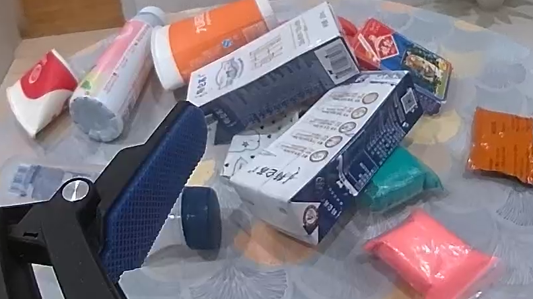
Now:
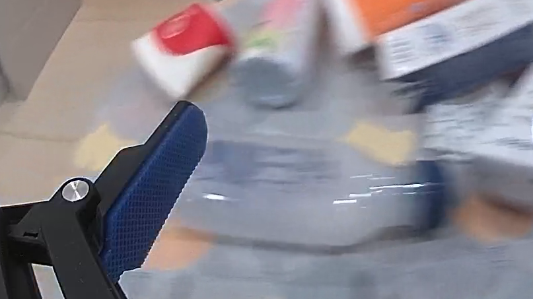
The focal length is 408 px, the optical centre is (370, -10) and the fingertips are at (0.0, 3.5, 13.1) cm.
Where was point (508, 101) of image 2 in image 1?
[287, 131]
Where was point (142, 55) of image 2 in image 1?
[11, 101]
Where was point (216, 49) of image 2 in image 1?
[62, 92]
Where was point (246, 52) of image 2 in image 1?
[74, 93]
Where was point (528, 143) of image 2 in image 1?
[283, 173]
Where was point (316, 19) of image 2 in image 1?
[141, 60]
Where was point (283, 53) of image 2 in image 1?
[103, 92]
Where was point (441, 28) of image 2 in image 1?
[235, 63]
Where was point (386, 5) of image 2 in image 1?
[199, 43]
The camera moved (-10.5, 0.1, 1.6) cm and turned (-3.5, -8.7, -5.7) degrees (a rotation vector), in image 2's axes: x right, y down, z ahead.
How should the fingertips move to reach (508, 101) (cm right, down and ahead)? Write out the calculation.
In image 1: (287, 131)
Lens distortion: too large to triangulate
Depth by eye ≈ 22.7 cm
Right of the camera ≈ 8.2 cm
Down from the camera ≈ 6.7 cm
Offset = (right, down, depth) − fingertips = (8.2, 6.7, 22.7) − (0.0, 3.5, 13.1) = (8.2, 3.2, 9.6) cm
If I closed now, would that point be between the fingertips? no
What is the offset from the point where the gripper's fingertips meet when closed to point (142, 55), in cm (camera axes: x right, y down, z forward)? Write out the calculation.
In image 1: (11, 101)
Lens distortion: too large to triangulate
Depth by eye ≈ 27.4 cm
Right of the camera ≈ -17.5 cm
Down from the camera ≈ 5.0 cm
Offset = (right, down, depth) − fingertips = (-17.5, 5.0, 27.4) − (0.0, 3.5, 13.1) = (-17.5, 1.5, 14.3) cm
If I closed now, would that point be between the fingertips? no
